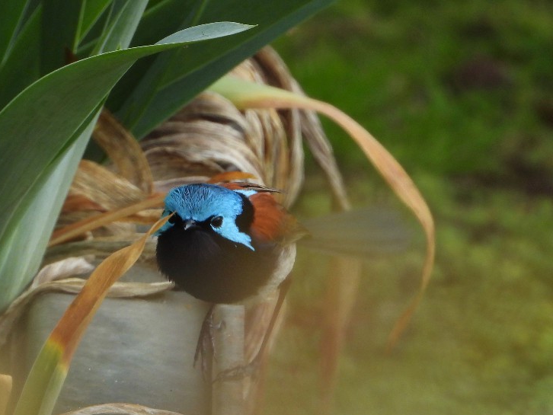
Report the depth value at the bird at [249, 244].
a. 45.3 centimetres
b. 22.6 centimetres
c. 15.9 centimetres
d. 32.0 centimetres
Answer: a
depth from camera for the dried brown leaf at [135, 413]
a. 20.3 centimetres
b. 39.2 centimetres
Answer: b
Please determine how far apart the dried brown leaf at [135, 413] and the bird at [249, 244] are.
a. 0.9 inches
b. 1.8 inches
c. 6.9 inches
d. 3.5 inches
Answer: d
